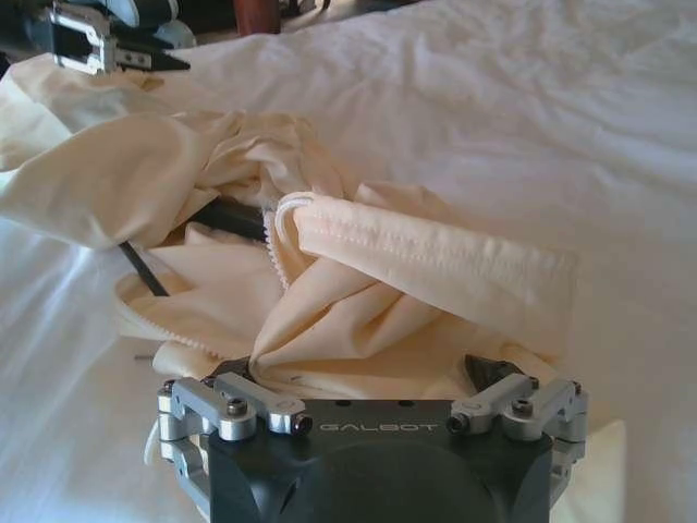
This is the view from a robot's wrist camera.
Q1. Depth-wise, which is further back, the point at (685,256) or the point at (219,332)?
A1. That would be the point at (685,256).

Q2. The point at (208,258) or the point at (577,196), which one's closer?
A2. The point at (208,258), it seems.

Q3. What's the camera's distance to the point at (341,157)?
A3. The camera is 447 millimeters from the point at (341,157).

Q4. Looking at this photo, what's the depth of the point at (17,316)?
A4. The camera is 303 millimeters from the point at (17,316).

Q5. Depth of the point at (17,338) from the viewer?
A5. 291 millimeters from the camera.

